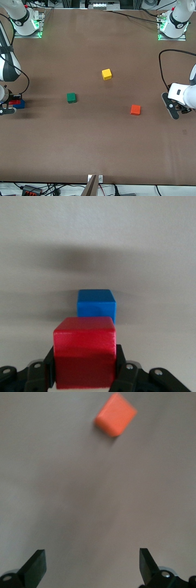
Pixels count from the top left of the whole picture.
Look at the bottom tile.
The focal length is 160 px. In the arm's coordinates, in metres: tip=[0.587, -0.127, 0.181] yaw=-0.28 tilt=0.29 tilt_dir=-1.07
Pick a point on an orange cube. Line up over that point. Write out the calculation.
Orange cube: pixel (116, 419)
Going straight down, the gripper lands at: (79, 496)
Gap right in the picture ≈ 0.068 m
Gap up in the picture ≈ 0.147 m
Picture right, in the arm's axes = (cos(yaw), sin(yaw)) = (cos(-0.28), sin(-0.28)) = (0.961, -0.276)
Picture up, in the arm's axes = (-sin(yaw), cos(yaw)) = (0.276, 0.961)
Move = gap right × picture right + gap up × picture up = 0.068 × (0.961, -0.276) + 0.147 × (0.276, 0.961) = (0.106, 0.122) m
Goal = tip + move = (0.587, -0.127) + (0.106, 0.122) = (0.693, -0.005) m
Length of the move = √(0.106² + 0.122²) = 0.162 m
Lined up before the move (within 0.02 m)? 0.162 ≥ 0.02, so no
